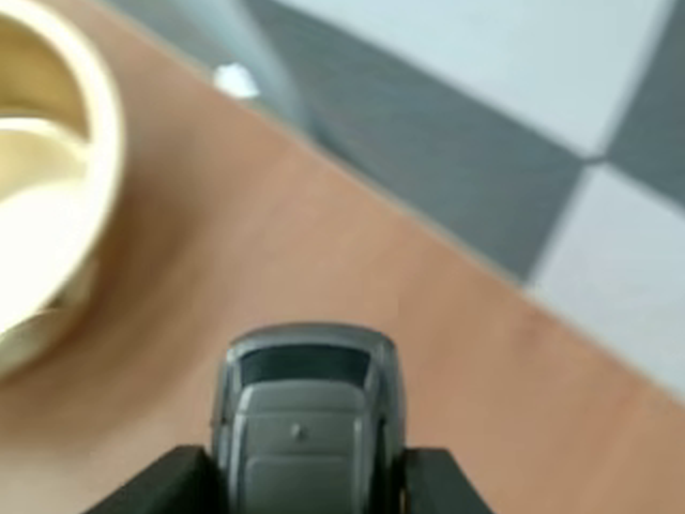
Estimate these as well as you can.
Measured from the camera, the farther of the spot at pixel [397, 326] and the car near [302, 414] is the spot at pixel [397, 326].
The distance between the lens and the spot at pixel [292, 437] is eleven centimetres.
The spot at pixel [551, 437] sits thirty-two centimetres from the camera.
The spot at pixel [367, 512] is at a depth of eleven centimetres.
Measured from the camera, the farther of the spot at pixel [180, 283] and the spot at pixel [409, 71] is the spot at pixel [180, 283].
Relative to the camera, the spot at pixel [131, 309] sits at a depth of thirty-six centimetres.
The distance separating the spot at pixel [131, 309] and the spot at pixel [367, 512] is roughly twenty-seven centimetres.
